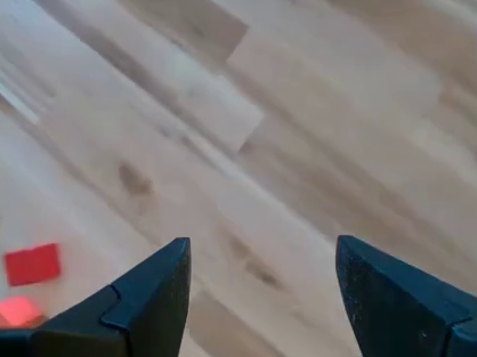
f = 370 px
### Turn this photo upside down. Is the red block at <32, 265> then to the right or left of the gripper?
right

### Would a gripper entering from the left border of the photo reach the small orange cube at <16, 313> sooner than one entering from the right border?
yes

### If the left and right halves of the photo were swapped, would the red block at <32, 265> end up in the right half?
yes

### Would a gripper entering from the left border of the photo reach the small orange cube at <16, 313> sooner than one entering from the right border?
yes

